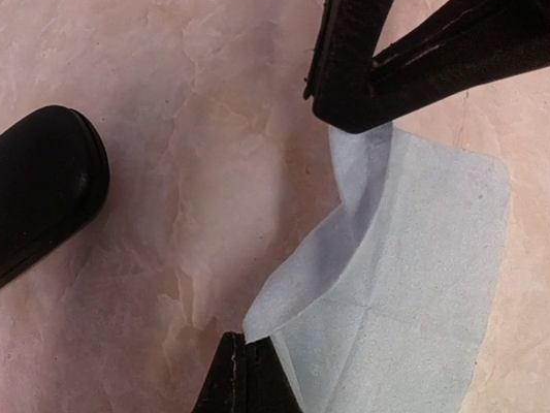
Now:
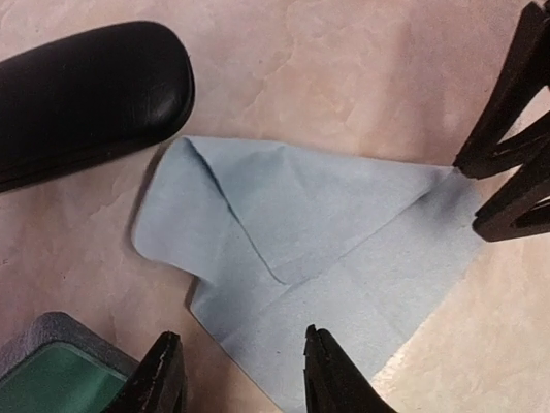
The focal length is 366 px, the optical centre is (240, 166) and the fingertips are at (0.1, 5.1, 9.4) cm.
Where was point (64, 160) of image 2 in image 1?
[17, 259]
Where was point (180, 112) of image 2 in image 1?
[90, 186]
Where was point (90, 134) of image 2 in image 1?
[25, 232]
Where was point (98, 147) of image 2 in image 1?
[33, 243]
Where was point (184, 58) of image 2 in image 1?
[83, 131]
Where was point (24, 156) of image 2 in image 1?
out of view
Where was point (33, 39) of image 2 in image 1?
out of view
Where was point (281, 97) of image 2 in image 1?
[193, 131]
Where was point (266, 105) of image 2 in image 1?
[181, 145]
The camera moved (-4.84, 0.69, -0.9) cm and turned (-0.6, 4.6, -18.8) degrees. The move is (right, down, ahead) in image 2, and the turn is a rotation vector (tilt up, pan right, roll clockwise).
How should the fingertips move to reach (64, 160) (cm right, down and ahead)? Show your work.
In image 1: (17, 259)
Lens distortion: too large to triangulate
Depth by eye ≈ 14.7 cm
Right of the camera ≈ -7.7 cm
Down from the camera ≈ -0.2 cm
From the fingertips = (right, down, depth) − fingertips = (-7.7, -0.2, 14.7) − (0.1, 5.1, 9.4) = (-7.8, -5.3, 5.3) cm
Would closing now pinch that exact spot? no
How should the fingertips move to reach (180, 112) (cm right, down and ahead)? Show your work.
In image 1: (90, 186)
Lens distortion: small
Without the rotation = (90, 186) rotated by (0.6, -4.6, 18.8) degrees = (57, 127)
Parallax in x = 57 − 180 = -123 px
Pixels from centre = 57 − 240 = -183 px
Depth = (focal length × move right − pixels from centre × move ahead) / parallax = (366 × (-4.84) − (-183) × (-0.9)) / (-123) = (-1771.44 − 164.7) / (-123) = -1936.14 / (-123) = 15.7 cm
Right of the camera = (x − centre x) × depth / focal length = (180 − 240) × 15.7 / 366 = -2.6 cm
Down from the camera = (y − centre y) × depth / focal length = (112 − 166) × 15.7 / 366 = -2.3 cm
From the fingertips = (right, down, depth) − fingertips = (-2.6, -2.3, 15.7) − (0.1, 5.1, 9.4) = (-2.7, -7.4, 6.3) cm
Would closing now pinch that exact spot? no
